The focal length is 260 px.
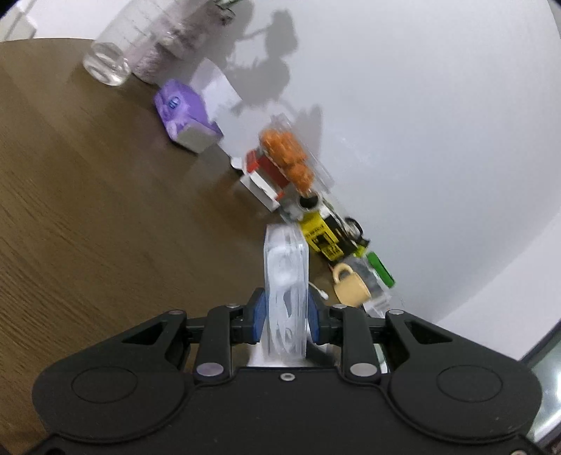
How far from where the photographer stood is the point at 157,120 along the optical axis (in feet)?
1.35

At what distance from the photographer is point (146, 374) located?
0.05 m

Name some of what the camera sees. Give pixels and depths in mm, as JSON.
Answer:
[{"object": "wall", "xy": [420, 104], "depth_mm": 655}]

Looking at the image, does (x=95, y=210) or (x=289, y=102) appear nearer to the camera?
(x=95, y=210)

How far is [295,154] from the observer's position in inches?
23.58

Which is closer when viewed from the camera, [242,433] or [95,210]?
[242,433]

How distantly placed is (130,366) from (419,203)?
3.159 ft

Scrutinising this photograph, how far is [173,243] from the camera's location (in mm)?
273

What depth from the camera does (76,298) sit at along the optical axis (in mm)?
133

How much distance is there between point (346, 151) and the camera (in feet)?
2.39

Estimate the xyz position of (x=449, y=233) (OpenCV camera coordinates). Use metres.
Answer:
(0.688, 0.013, 0.954)

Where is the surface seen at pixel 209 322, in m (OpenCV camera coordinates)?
(-0.027, 0.032, 0.085)

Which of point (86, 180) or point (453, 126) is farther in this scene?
point (453, 126)

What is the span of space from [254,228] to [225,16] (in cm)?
47.1

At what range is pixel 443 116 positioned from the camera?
676 millimetres

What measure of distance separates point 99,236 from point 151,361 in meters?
0.18

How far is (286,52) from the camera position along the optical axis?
55.4cm

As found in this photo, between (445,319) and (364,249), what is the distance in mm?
988
